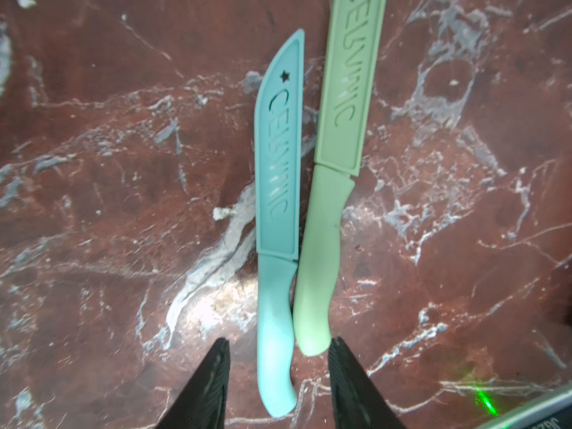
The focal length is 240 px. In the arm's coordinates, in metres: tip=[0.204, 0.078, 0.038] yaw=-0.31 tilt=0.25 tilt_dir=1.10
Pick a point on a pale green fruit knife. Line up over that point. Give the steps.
Pale green fruit knife: at (356, 17)
Spot straight below the gripper: (277, 313)
Gap right in the image ≈ 0.030 m
Gap up in the image ≈ 0.118 m
Image right, in the arm's axes = (cos(yaw), sin(yaw)) = (cos(-0.31), sin(-0.31)) = (0.952, -0.305)
Image up, in the arm's axes = (-sin(yaw), cos(yaw)) = (0.305, 0.952)
Move = gap right × image right + gap up × image up = 0.030 × (0.952, -0.305) + 0.118 × (0.305, 0.952) = (0.065, 0.103) m
New position = tip + move = (0.204, 0.078) + (0.065, 0.103) = (0.269, 0.181) m
Length of the move = √(0.065² + 0.103²) = 0.122 m
Lined up already (within 0.02 m)? 0.122 ≥ 0.02, so no
